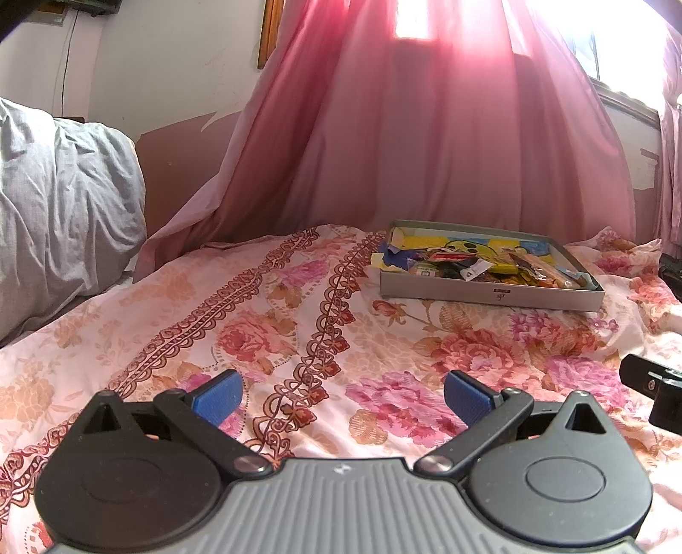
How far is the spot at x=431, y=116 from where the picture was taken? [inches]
27.0 inches.
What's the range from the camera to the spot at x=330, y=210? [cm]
76.1 centimeters.
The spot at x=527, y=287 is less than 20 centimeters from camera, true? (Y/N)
N.
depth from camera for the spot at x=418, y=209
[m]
0.794 meters.
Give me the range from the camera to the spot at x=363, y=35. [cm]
53.6 centimeters.
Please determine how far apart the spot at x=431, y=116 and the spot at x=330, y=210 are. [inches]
14.2 inches.
